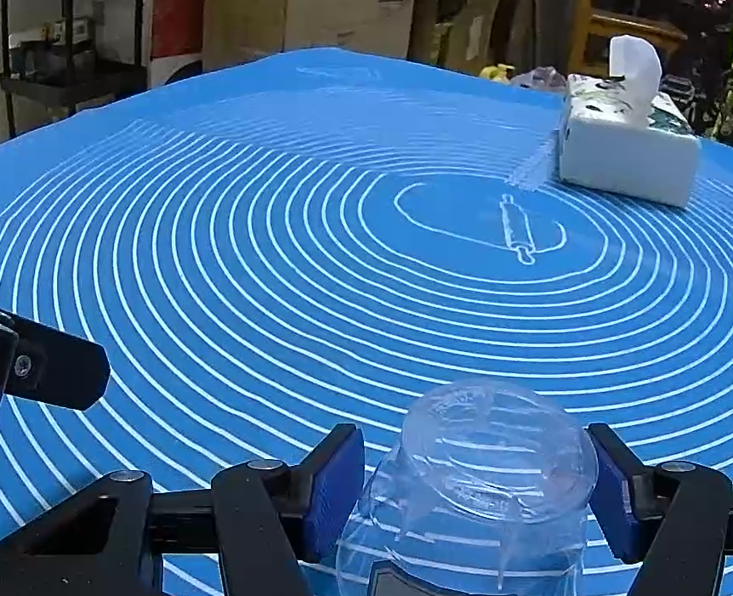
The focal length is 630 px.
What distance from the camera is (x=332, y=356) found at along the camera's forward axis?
231 mm

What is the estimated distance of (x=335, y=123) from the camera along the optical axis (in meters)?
0.464

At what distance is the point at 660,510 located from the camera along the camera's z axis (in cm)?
8.9

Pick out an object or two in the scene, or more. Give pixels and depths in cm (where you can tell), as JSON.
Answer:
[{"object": "clear plastic cup", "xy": [484, 495]}, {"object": "blue mat", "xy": [390, 292], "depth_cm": 27.2}]

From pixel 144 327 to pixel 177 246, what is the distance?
0.066m

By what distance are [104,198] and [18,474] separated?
0.654 feet

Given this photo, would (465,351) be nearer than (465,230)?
Yes

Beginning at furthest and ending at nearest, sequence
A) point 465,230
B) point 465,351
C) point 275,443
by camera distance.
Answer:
point 465,230
point 465,351
point 275,443

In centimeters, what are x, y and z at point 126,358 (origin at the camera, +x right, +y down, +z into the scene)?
(-8.9, 2.2, 22.2)

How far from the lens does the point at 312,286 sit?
27.1cm

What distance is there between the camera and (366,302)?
26.3cm

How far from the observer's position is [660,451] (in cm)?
19.4

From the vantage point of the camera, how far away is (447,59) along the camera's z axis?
1.599 m

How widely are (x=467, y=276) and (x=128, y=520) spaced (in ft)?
0.734

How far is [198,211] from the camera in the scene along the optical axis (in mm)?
327

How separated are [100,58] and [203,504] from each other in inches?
52.57

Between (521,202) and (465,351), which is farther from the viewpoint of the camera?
(521,202)

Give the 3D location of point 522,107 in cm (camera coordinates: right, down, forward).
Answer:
(13.9, -17.6, 55.2)
